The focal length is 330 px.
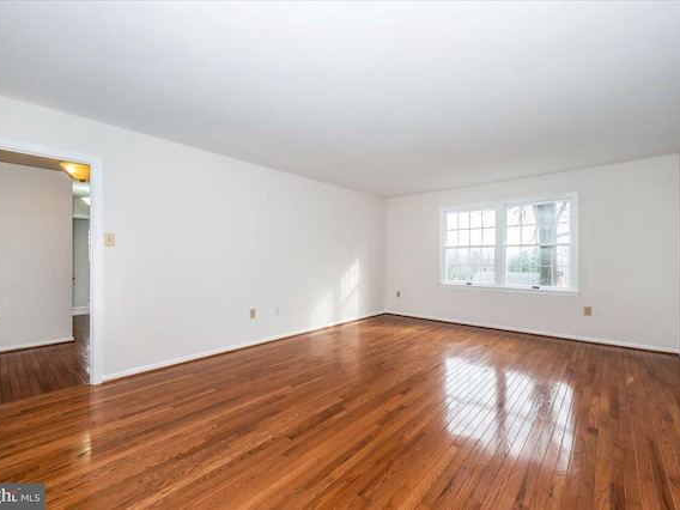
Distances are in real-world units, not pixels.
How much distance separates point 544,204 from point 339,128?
358 centimetres

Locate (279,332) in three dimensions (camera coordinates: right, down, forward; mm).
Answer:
(-872, 1119, 4759)

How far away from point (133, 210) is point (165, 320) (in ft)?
3.96

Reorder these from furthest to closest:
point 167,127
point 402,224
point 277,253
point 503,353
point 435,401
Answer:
point 402,224, point 277,253, point 503,353, point 167,127, point 435,401

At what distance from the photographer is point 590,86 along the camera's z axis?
2.38 m

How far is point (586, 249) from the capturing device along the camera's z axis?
4.52 m

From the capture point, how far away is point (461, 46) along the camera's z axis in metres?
1.95

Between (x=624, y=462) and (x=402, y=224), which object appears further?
(x=402, y=224)

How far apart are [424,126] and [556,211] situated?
3010 millimetres

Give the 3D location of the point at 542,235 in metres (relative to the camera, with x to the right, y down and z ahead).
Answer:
(3.09, -0.30, 4.92)

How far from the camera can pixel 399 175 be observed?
4976 millimetres

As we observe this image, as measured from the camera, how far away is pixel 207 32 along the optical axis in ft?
6.17

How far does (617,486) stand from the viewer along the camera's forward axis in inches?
65.4

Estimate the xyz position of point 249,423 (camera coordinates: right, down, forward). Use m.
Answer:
(-0.64, 1.20, 2.35)

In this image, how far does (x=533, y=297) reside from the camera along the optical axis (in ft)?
16.3

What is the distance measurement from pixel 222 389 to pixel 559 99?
376 cm

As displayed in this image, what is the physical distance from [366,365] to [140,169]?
10.3 ft

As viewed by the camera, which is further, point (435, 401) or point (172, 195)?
point (172, 195)

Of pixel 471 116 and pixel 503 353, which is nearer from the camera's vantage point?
pixel 471 116

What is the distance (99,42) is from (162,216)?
187cm

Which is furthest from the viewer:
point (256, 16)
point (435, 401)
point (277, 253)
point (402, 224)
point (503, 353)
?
point (402, 224)

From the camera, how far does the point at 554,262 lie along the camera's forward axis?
4.81 m

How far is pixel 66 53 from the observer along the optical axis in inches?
81.9
